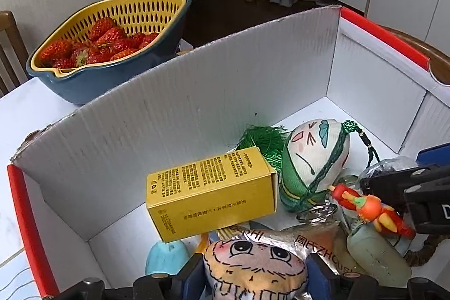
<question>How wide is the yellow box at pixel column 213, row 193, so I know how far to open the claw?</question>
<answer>40 mm</answer>
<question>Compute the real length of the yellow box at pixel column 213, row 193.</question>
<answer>71 mm</answer>
